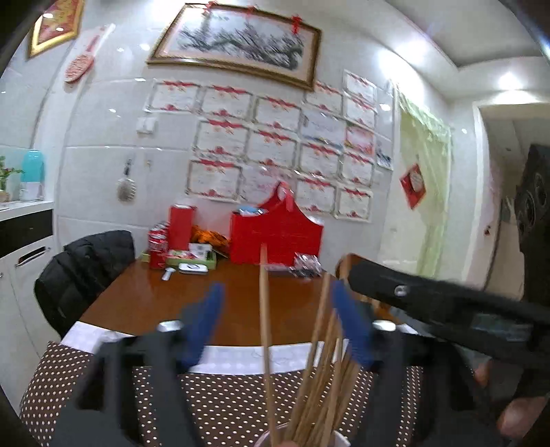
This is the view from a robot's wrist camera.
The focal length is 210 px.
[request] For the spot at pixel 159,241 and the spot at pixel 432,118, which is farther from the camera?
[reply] the spot at pixel 432,118
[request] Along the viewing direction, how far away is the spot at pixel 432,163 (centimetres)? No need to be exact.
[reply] ~145 cm
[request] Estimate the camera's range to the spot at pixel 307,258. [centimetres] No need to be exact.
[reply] ~93 cm
